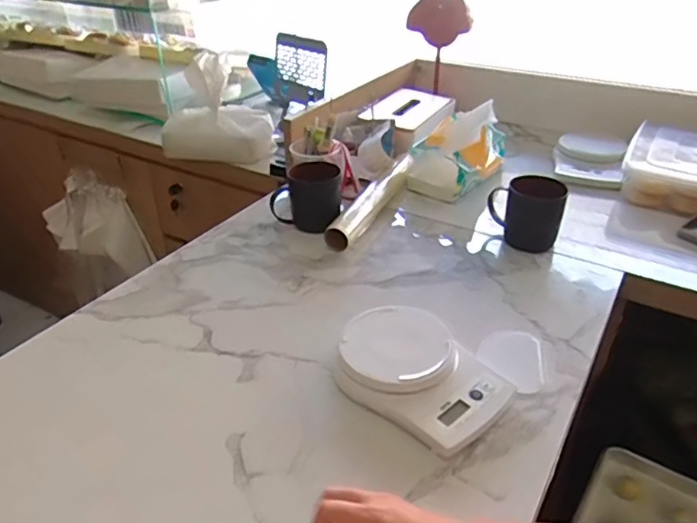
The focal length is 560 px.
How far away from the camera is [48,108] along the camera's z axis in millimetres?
1384

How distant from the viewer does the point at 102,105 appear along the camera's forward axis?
4.321 ft

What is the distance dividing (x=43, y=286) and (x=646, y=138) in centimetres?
181.0

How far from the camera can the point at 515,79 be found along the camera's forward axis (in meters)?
1.159

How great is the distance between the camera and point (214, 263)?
0.812 meters

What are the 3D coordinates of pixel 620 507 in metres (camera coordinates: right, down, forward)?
(0.422, 0.382, 0.864)

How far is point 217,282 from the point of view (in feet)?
2.557

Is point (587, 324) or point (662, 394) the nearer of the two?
point (587, 324)

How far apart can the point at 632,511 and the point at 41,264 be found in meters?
1.708

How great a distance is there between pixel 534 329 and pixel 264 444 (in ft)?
1.160

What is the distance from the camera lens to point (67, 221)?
1458 millimetres

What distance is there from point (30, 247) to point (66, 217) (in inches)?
14.23

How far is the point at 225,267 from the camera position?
805 millimetres

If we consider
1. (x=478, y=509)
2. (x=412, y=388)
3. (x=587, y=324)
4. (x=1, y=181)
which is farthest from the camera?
(x=1, y=181)

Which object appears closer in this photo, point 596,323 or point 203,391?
point 203,391

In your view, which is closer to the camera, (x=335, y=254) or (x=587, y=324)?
(x=587, y=324)

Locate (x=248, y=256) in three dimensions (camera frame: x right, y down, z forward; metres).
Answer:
(-0.150, -0.007, 0.828)

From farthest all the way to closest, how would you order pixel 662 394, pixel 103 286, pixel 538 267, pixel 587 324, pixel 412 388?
pixel 103 286
pixel 662 394
pixel 538 267
pixel 587 324
pixel 412 388

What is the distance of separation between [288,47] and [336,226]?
0.584m

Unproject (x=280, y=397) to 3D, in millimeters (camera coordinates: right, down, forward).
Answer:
(-74, 147, 604)

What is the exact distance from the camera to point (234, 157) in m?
1.093

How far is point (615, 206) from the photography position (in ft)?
3.117

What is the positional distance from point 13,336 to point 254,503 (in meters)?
1.669
